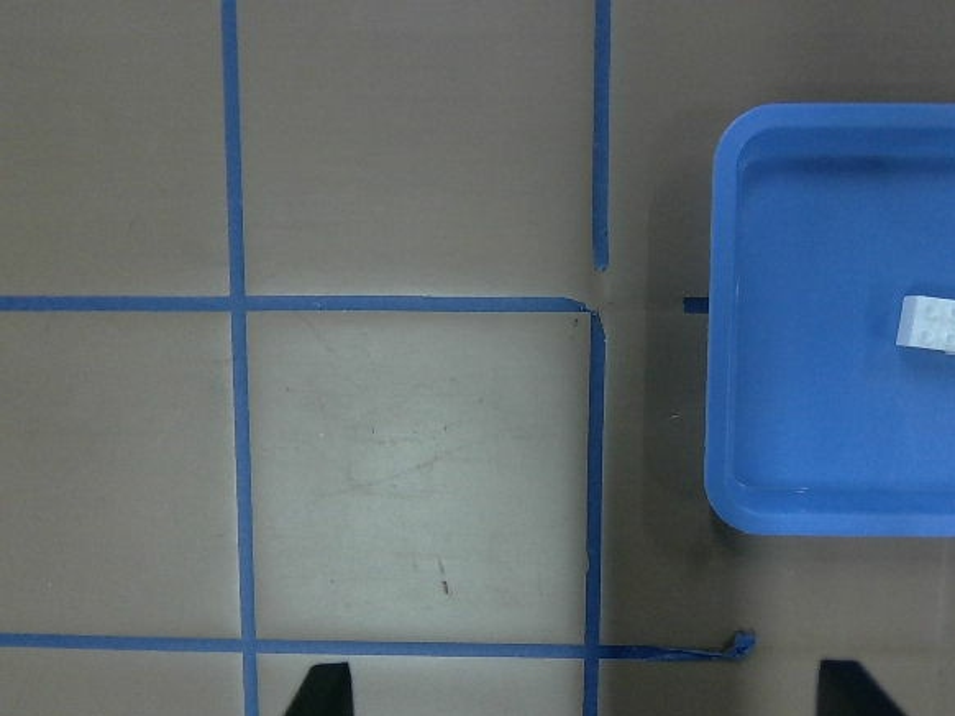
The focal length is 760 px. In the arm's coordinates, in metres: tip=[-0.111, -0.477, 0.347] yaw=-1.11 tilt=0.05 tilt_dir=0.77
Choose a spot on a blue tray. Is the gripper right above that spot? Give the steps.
Blue tray: pixel (855, 206)
Spot straight below the gripper: (560, 447)
Gap right in the image ≈ 0.194 m
Gap up in the image ≈ 0.155 m
Image right, in the arm's axes = (cos(yaw), sin(yaw)) = (cos(-1.11), sin(-1.11)) = (0.445, -0.896)
Image up, in the arm's axes = (-sin(yaw), cos(yaw)) = (0.896, 0.445)
Move = gap right × image right + gap up × image up = 0.194 × (0.445, -0.896) + 0.155 × (0.896, 0.445) = (0.225, -0.105) m
New position = tip + move = (-0.111, -0.477) + (0.225, -0.105) = (0.114, -0.582) m
Distance to move = √(0.225² + (-0.105)²) = 0.248 m
Lined up (within 0.02 m)? 0.248 ≥ 0.02, so no
